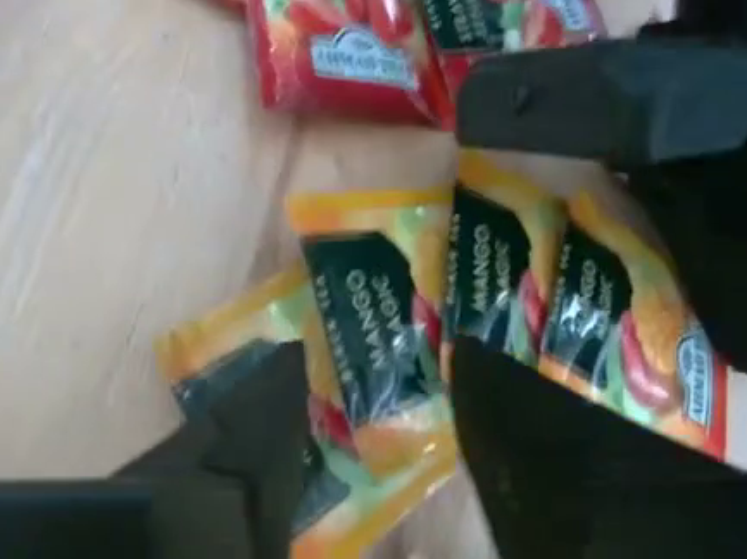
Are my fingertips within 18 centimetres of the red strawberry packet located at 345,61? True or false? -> true
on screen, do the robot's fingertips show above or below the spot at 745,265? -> below
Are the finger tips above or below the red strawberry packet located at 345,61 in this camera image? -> below
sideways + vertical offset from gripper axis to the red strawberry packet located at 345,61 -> left: 0.4 centimetres, up: 5.3 centimetres
